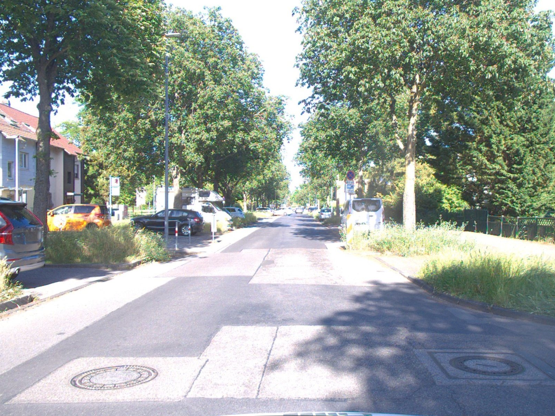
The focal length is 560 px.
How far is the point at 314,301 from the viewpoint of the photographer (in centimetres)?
944

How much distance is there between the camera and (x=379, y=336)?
22.0ft

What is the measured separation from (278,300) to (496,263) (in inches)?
155

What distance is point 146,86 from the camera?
51.3 feet

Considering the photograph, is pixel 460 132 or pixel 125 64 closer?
pixel 125 64

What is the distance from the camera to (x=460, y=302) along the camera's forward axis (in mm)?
9522

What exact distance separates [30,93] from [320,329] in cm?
1610

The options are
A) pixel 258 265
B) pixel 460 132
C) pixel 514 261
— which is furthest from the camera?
pixel 460 132

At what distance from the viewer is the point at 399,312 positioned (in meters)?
8.45

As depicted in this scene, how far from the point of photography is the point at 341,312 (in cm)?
835

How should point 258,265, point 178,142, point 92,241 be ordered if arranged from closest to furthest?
point 258,265 → point 92,241 → point 178,142

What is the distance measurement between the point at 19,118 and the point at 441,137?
1531 inches

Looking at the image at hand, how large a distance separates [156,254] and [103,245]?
174 centimetres

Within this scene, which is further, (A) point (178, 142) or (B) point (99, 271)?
(A) point (178, 142)

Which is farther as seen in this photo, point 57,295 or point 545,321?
point 57,295

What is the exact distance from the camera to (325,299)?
9.48 metres

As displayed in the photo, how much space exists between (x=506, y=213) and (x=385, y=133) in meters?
8.65

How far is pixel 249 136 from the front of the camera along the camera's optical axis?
35198 millimetres

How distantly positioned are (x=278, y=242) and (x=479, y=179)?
11307mm

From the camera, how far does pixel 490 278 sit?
962cm

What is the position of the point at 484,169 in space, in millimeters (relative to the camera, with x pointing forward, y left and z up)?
(26653, -9973, 1772)

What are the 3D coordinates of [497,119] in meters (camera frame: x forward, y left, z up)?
(25.50, -10.18, 3.90)

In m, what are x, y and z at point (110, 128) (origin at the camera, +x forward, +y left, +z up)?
(32.28, 9.53, 4.33)
